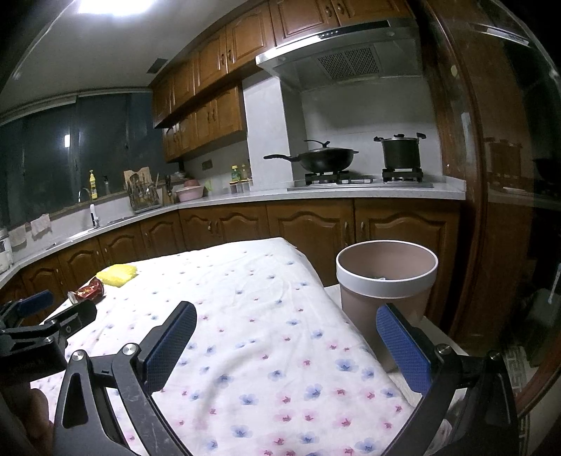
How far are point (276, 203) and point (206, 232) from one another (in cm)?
62.1

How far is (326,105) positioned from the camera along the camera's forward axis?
122.9cm

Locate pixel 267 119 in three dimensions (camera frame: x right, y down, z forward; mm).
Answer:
(-115, -787, 1234)

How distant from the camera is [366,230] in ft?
2.743

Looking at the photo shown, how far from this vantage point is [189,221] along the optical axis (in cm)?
149.2

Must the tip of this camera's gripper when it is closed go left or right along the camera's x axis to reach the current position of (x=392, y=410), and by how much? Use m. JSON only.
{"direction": "right", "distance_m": 0.088}

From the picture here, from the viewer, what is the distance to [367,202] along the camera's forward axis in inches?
31.52

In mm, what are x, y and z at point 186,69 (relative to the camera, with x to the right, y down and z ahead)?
(-841, -1473, 1266)

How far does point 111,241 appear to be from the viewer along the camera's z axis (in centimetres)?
110.6

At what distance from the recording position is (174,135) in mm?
1750

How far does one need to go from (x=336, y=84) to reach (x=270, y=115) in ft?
1.651

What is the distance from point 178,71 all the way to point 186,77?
187mm

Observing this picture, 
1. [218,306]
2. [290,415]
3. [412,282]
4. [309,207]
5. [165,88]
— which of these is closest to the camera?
[290,415]

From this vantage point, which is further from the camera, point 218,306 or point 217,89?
point 217,89

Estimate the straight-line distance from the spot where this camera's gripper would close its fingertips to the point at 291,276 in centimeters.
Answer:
27.2

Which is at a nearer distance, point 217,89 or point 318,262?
point 318,262

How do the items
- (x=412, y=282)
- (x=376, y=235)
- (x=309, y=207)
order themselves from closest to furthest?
(x=412, y=282), (x=376, y=235), (x=309, y=207)

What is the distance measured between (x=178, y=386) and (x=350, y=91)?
5.105ft

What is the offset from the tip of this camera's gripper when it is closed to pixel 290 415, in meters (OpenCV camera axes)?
(0.004, 0.110, 0.009)

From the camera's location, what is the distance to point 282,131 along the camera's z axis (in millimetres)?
1210

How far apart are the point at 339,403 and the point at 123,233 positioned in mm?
1574

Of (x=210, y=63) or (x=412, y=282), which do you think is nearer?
(x=412, y=282)

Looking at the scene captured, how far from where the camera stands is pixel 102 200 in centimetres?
132.9

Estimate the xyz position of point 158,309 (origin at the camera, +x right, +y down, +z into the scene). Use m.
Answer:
(-0.225, 0.122, 0.322)

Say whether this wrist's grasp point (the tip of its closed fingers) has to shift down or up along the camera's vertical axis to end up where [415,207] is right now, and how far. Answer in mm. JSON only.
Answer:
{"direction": "up", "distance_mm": 164}

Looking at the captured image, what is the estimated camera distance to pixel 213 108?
1.386 metres

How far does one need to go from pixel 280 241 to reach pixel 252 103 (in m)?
1.150
